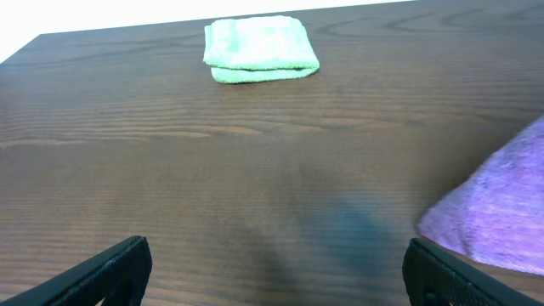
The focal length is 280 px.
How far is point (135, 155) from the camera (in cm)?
31.2
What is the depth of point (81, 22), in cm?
59.4
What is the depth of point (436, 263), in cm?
7.6
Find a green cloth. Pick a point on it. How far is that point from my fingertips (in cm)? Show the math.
Where the fingertips would meet: at (271, 251), depth ≈ 9.5 cm
Green cloth: at (257, 51), depth ≈ 37.6 cm
Ahead = object depth − fingertip depth = 37.6 − 9.5 = 28.1 cm
Right of the fingertips ≈ -2.1 cm
Down from the fingertips ≈ -17.3 cm
Distance = √(ahead² + right² + down²) = √(28.1² + (-2.1)² + (-17.3)²) = 33.1 cm
